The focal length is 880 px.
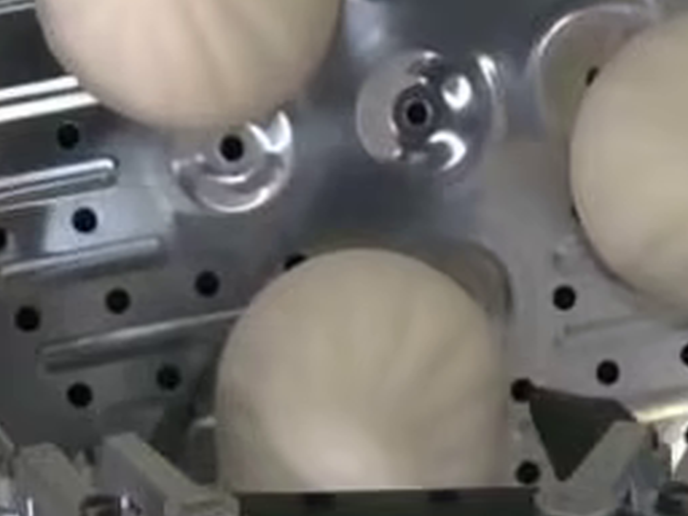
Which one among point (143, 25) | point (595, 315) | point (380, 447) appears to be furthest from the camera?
point (595, 315)

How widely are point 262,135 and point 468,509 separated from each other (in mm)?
111

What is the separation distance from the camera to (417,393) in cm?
22.1

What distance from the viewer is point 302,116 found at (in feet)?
0.744

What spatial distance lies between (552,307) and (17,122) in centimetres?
15.2

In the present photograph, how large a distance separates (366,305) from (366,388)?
0.022 metres

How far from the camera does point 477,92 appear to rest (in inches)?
8.90

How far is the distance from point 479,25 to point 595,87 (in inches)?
1.32

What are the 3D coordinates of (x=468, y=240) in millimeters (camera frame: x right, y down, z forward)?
(33, -5, 230)

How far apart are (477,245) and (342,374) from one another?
4.8 cm

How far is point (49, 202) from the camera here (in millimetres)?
231

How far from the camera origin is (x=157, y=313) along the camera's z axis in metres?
0.234

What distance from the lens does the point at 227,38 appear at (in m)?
0.193

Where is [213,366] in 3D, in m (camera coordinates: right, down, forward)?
(-0.037, 0.030, 0.249)

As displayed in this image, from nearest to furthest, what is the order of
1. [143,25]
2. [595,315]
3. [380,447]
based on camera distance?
[143,25] → [380,447] → [595,315]

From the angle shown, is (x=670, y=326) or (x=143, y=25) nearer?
(x=143, y=25)

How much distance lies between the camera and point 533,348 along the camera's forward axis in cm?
24.6

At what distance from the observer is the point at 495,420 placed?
0.758 feet

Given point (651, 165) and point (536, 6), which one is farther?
point (536, 6)

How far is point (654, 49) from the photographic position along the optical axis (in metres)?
0.210

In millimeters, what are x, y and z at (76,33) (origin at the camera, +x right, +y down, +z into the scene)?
(-60, -50, 194)

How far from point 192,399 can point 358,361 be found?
0.059 m

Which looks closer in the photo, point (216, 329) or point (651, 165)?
point (651, 165)
